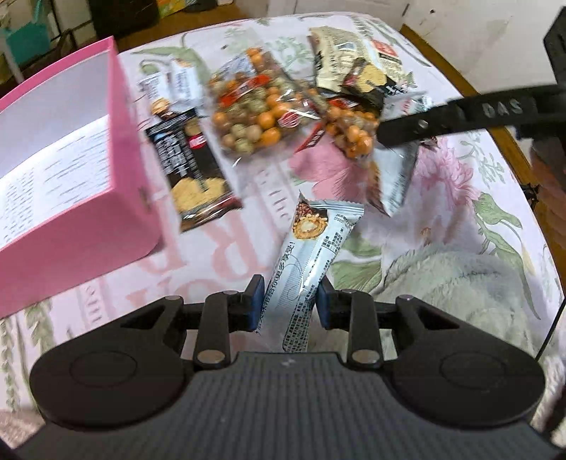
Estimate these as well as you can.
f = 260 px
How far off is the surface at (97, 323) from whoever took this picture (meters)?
Approximately 0.178m.

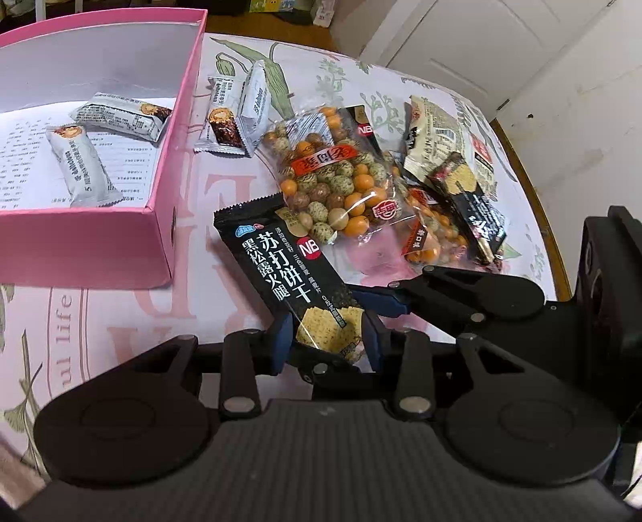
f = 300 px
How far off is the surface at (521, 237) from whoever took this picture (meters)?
Approximately 0.379m.

